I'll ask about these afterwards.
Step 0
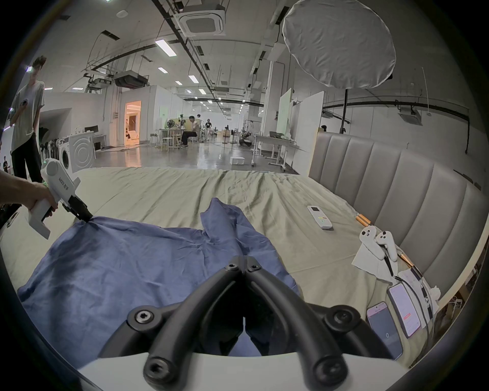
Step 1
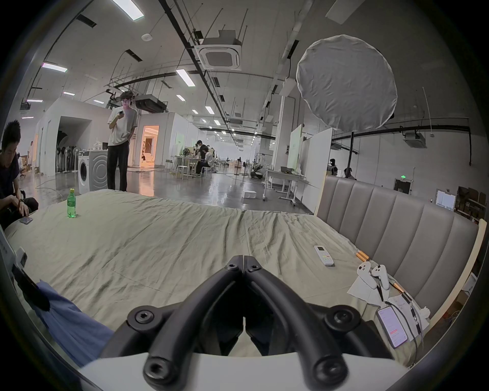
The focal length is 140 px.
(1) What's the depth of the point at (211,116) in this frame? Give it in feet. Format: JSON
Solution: {"estimate_ft": 23.4}
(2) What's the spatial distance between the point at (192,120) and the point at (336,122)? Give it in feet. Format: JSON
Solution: {"estimate_ft": 26.8}
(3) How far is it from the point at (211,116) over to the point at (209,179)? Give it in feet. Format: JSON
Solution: {"estimate_ft": 14.1}
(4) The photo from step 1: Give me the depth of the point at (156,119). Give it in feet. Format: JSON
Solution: {"estimate_ft": 19.3}
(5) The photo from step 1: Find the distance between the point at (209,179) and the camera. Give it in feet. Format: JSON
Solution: {"estimate_ft": 17.2}
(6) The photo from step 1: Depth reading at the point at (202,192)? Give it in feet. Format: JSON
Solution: {"estimate_ft": 11.7}
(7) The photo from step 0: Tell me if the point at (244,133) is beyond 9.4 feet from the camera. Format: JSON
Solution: {"estimate": true}
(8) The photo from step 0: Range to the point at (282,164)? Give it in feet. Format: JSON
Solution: {"estimate_ft": 12.3}
